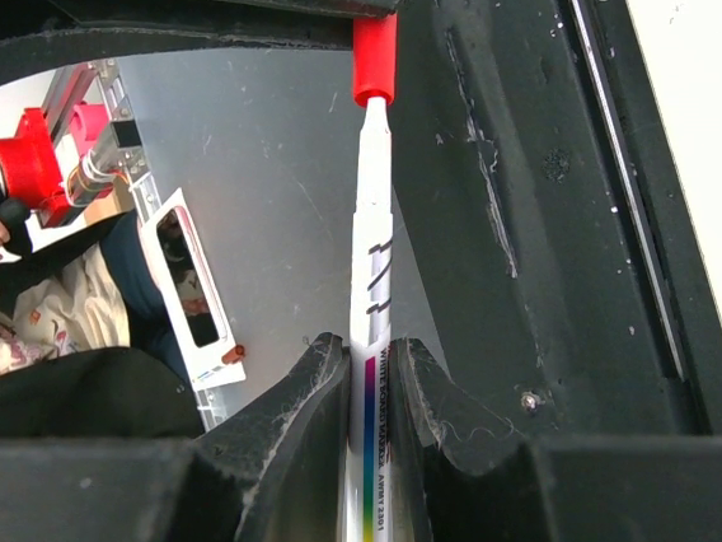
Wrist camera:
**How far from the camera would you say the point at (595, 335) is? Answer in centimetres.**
27.1 centimetres.

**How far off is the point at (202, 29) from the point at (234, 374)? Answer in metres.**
0.507 metres.

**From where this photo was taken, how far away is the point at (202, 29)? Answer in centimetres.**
13.5 centimetres.

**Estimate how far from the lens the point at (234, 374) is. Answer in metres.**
0.602 metres.

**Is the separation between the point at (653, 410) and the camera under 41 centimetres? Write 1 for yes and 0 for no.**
1

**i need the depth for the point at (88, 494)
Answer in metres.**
0.031 metres.

